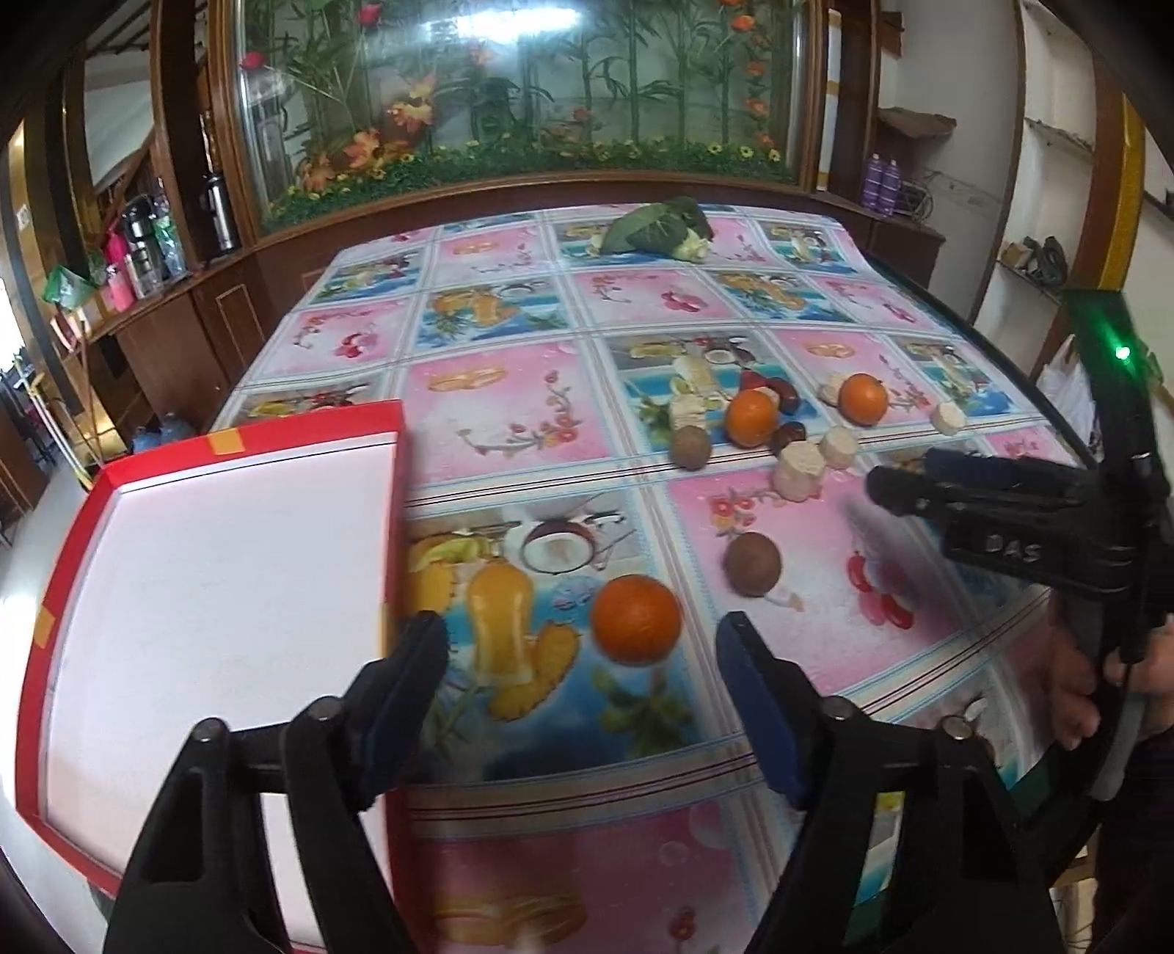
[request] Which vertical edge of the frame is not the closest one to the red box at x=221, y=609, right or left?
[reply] right
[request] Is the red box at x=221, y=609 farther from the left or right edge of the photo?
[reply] right
